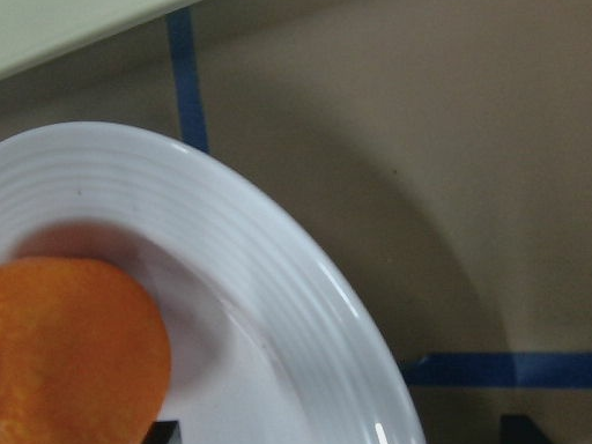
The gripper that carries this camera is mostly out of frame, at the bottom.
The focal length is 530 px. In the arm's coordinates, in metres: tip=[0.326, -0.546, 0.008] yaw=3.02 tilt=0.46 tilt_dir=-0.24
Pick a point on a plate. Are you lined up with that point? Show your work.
Plate: at (288, 398)
Spot straight below the gripper: (338, 434)
Offset right in the picture ~ -0.012 m
Offset up in the picture ~ 0.012 m
Picture right, in the arm's axes = (cos(yaw), sin(yaw)) = (cos(3.02), sin(3.02)) = (-0.993, 0.121)
Picture up, in the arm's axes = (-sin(yaw), cos(yaw)) = (-0.121, -0.993)
Move = offset right * picture right + offset up * picture up = -0.012 * (-0.993, 0.121) + 0.012 * (-0.121, -0.993) = (0.010, -0.013) m
New position = tip + move = (0.326, -0.546) + (0.010, -0.013) = (0.336, -0.559) m
Length of the move = sqrt(0.010**2 + (-0.013)**2) = 0.016 m
Lined up (within 0.02 m)? 0.016 < 0.02, so yes
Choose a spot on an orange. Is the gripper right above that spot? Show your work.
Orange: at (49, 353)
Spot straight below the gripper: (338, 434)
Offset right in the picture ~ -0.063 m
Offset up in the picture ~ 0.030 m
Picture right, in the arm's axes = (cos(yaw), sin(yaw)) = (cos(3.02), sin(3.02)) = (-0.993, 0.121)
Picture up, in the arm's axes = (-sin(yaw), cos(yaw)) = (-0.121, -0.993)
Move = offset right * picture right + offset up * picture up = -0.063 * (-0.993, 0.121) + 0.030 * (-0.121, -0.993) = (0.059, -0.037) m
New position = tip + move = (0.326, -0.546) + (0.059, -0.037) = (0.385, -0.583) m
Length of the move = sqrt(0.059**2 + (-0.037)**2) = 0.070 m
Lined up (within 0.02 m)? 0.070 >= 0.02, so no
